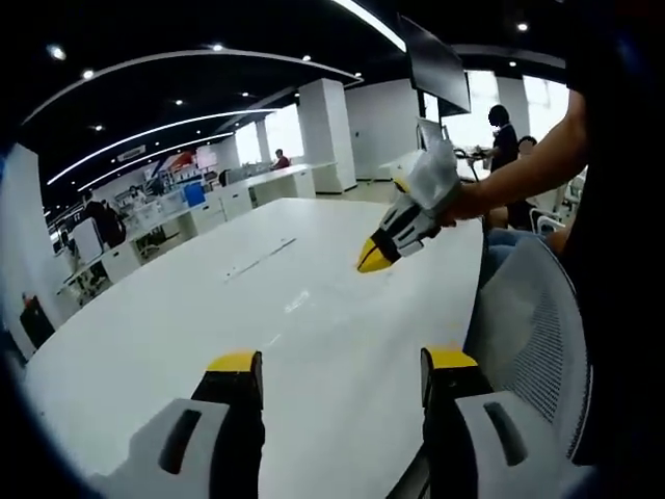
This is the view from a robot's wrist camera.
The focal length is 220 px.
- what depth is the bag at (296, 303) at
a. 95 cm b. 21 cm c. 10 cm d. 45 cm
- d
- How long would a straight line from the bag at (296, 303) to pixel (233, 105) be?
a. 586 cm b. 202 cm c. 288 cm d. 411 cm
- a
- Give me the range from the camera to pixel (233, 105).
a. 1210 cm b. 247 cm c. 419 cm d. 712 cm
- c
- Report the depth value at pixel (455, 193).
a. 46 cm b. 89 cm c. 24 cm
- c
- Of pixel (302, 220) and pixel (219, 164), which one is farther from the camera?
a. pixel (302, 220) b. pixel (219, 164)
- b
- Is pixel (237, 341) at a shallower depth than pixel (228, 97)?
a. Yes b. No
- a
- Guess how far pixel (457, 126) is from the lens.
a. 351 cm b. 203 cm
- a
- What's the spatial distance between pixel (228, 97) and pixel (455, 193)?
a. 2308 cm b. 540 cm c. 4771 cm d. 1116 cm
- b
